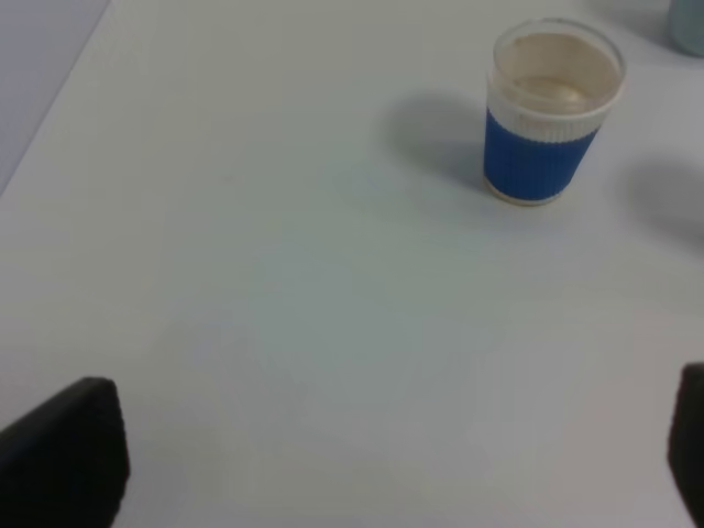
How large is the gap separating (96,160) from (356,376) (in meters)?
0.24

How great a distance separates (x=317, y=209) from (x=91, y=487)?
0.33 metres

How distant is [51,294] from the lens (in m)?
0.40

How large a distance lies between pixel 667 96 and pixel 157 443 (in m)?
0.40

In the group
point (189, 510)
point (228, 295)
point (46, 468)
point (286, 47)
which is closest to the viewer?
point (46, 468)

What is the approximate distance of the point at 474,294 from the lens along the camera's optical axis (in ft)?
1.29

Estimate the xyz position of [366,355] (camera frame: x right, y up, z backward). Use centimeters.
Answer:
(0.5, -4.9, -37.1)

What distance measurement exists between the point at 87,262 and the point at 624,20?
429mm

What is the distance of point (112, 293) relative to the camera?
0.40 m

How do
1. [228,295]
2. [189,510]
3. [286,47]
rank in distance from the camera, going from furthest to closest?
[286,47] → [228,295] → [189,510]

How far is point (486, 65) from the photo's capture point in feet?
1.63

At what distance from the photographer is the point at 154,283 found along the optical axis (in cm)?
40.1

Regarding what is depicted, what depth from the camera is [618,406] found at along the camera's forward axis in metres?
0.35

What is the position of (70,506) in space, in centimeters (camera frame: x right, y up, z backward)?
(-4.5, -3.7, -10.5)

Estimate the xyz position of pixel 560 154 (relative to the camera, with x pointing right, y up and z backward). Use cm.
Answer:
(11.3, 6.3, -37.4)

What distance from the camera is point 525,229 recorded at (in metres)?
0.42

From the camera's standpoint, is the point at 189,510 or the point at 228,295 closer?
the point at 189,510

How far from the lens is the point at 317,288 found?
398 millimetres

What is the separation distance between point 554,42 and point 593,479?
0.23m

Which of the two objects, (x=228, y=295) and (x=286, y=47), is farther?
(x=286, y=47)

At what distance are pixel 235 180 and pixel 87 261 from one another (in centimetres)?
10.6

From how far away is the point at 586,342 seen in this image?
374 millimetres

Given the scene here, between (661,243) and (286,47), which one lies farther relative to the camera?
(286,47)
